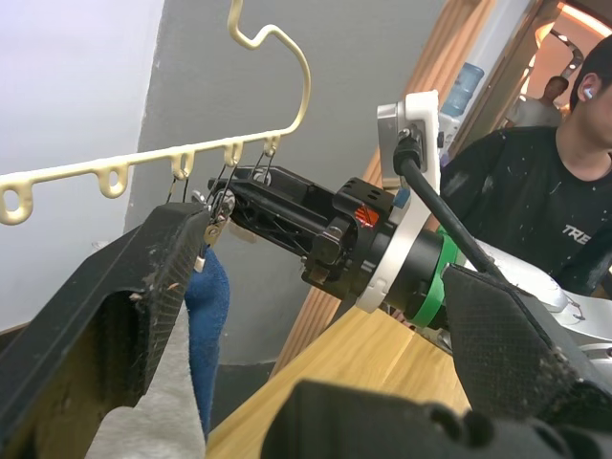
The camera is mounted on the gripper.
> Between the seated person at pixel (540, 192) and the spot at pixel (486, 389), what's the distance (m)? Roughly is fine.
It comes to 0.98 m.
> delta depth the spot at pixel (495, 315) vs the spot at pixel (407, 425) (m)? Roughly is fine.
By about 0.03 m.
> Depth of the seated person at pixel (540, 192) from the viewer (m)? Roughly is fine.
Depth: 0.90 m.
